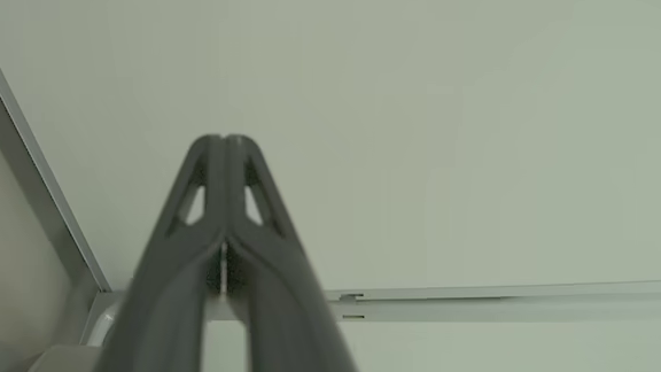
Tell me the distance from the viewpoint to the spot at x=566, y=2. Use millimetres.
587 mm
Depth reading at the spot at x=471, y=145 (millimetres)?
713 mm
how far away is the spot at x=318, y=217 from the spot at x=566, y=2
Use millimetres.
390 mm
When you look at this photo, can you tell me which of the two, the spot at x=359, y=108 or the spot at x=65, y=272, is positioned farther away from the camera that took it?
The spot at x=65, y=272
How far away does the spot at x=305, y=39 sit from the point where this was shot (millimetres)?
609 mm
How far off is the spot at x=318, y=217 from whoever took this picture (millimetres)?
791 mm
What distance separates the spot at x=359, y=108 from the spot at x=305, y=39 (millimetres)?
111 mm
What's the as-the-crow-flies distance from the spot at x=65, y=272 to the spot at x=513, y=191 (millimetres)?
696 mm
